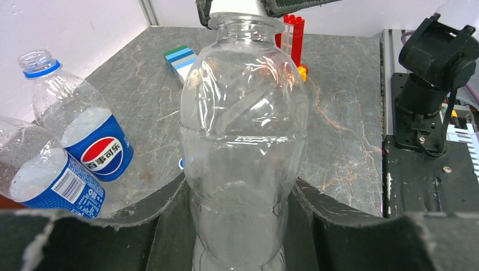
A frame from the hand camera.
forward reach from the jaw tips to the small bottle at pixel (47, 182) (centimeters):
3.4
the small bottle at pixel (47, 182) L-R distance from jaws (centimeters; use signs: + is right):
-18.6
